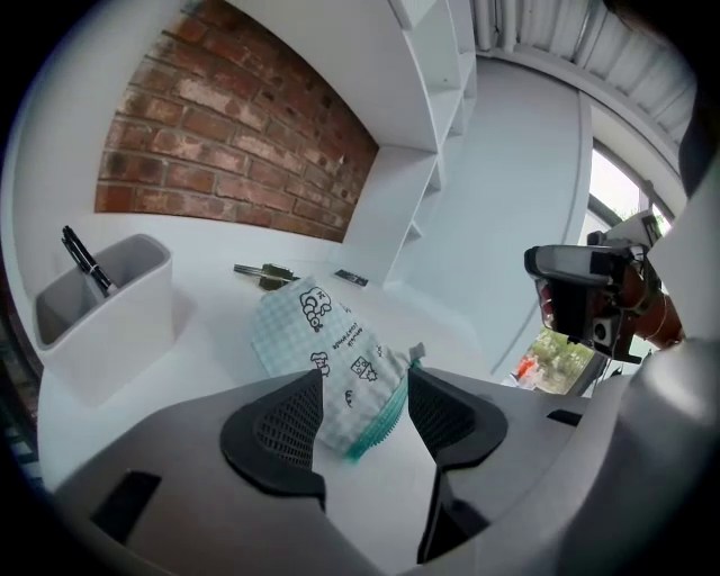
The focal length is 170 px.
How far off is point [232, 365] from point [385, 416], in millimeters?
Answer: The distance is about 150 millimeters.
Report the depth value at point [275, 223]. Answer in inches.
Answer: Around 19 inches.
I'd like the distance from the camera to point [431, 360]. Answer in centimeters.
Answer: Roughly 27 centimeters.
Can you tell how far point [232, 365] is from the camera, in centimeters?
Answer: It's roughly 13 centimeters from the lens.
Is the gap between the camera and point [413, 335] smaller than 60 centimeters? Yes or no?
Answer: Yes.
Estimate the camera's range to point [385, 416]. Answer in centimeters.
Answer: About 13 centimeters.
